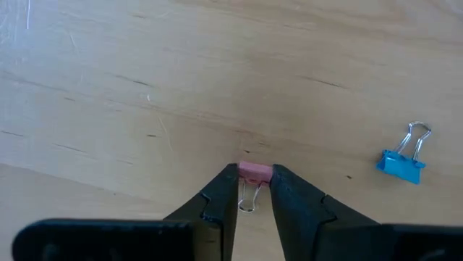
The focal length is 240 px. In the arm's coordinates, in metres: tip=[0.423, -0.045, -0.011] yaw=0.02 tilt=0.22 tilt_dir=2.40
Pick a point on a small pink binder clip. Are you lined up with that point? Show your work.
Small pink binder clip: pixel (254, 172)
Going straight down, the gripper lands at: (255, 173)
Offset right in the picture ~ 0.000 m
Offset up in the picture ~ 0.002 m
Picture right, in the arm's axes = (cos(yaw), sin(yaw)) = (cos(0.02), sin(0.02)) = (1.000, 0.020)
Picture up, in the arm's axes = (-sin(yaw), cos(yaw)) = (-0.020, 1.000)
Move = offset right * picture right + offset up * picture up = 0.000 * (1.000, 0.020) + 0.002 * (-0.020, 1.000) = (0.000, 0.002) m
Target = tip + move = (0.423, -0.045) + (0.000, 0.002) = (0.423, -0.043) m
Distance to move = sqrt(0.000**2 + 0.002**2) = 0.002 m
Lined up (within 0.02 m)? 0.002 < 0.02, so yes
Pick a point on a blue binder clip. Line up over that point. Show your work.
Blue binder clip: pixel (402, 161)
Going straight down, the gripper lands at: (255, 173)
Offset right in the picture ~ 0.061 m
Offset up in the picture ~ 0.010 m
Picture right, in the arm's axes = (cos(yaw), sin(yaw)) = (cos(0.02), sin(0.02)) = (1.000, 0.020)
Picture up, in the arm's axes = (-sin(yaw), cos(yaw)) = (-0.020, 1.000)
Move = offset right * picture right + offset up * picture up = 0.061 * (1.000, 0.020) + 0.010 * (-0.020, 1.000) = (0.061, 0.011) m
Target = tip + move = (0.423, -0.045) + (0.061, 0.011) = (0.484, -0.034) m
Distance to move = sqrt(0.061**2 + 0.011**2) = 0.062 m
Lined up to begin with (within 0.02 m)? 0.062 >= 0.02, so no
